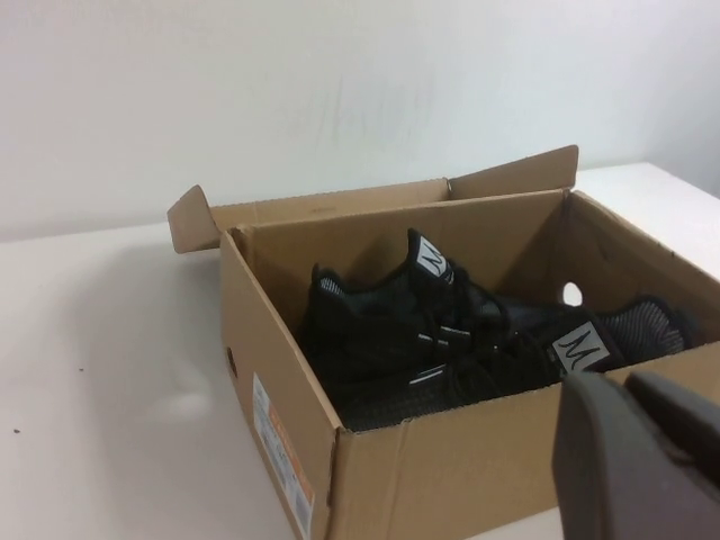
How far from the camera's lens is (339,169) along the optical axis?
0.783 m

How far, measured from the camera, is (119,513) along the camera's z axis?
427 mm

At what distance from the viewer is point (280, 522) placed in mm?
431

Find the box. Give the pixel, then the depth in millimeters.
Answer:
(449,473), 377 millimeters

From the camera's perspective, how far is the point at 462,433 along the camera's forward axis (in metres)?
0.361

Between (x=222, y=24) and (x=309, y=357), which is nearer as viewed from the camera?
(x=309, y=357)

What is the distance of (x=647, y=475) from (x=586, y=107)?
884mm

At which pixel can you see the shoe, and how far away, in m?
[372,326], 0.487 m

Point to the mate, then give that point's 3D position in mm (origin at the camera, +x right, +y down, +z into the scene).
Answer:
(449, 383), at (64, 67, 466)

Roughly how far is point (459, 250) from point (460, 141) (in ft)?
0.968

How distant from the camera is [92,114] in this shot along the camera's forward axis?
0.639 m

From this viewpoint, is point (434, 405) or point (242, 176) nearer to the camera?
point (434, 405)

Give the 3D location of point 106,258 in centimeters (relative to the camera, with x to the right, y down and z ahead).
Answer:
(-24.4, -2.6, 67.0)

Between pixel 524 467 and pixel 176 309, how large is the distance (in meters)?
0.341

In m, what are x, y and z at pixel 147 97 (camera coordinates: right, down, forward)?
(-0.196, -0.177, 0.648)

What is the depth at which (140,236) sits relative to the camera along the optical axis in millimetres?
711

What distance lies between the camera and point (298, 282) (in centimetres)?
53.2

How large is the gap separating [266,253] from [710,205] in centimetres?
68.0

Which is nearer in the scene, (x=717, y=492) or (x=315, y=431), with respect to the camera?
(x=717, y=492)

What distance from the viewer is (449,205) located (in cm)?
55.2
